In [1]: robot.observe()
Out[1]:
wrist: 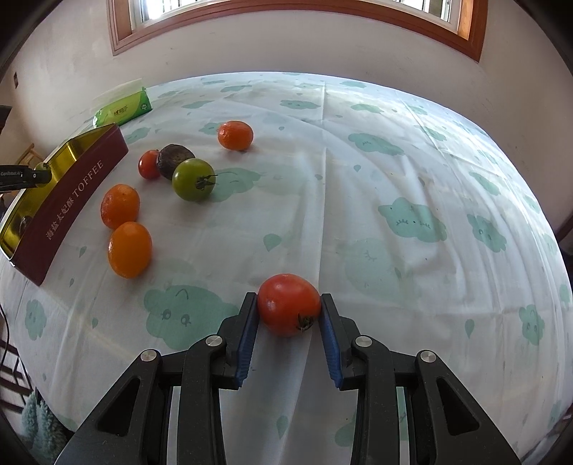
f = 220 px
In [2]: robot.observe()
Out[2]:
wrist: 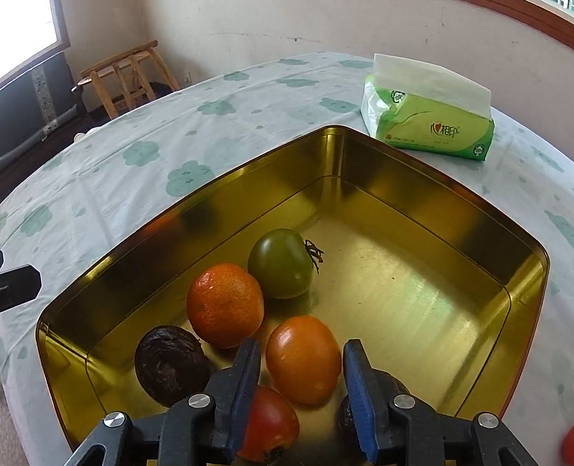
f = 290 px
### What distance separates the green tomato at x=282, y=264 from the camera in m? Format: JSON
{"result_m": 0.143}

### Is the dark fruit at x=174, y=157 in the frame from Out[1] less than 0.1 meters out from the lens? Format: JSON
{"result": false}

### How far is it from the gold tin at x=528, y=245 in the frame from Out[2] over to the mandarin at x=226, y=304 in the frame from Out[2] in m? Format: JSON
{"result_m": 0.171}

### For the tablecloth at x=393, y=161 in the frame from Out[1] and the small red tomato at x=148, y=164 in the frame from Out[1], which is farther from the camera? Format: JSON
{"result": "tablecloth"}

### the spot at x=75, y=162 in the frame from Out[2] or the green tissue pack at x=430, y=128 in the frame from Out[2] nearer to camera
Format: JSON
{"result": "green tissue pack at x=430, y=128 in the frame from Out[2]"}

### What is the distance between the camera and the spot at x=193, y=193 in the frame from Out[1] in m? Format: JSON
{"result_m": 0.159}

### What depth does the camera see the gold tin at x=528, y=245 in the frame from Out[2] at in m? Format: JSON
{"result_m": 0.126}

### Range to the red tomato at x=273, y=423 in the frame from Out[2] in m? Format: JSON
{"result_m": 0.092}

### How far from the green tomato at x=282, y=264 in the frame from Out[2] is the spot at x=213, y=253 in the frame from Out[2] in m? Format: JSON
{"result_m": 0.064}

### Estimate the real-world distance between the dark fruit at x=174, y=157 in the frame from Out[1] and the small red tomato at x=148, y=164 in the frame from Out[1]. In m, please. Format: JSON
{"result_m": 0.033}

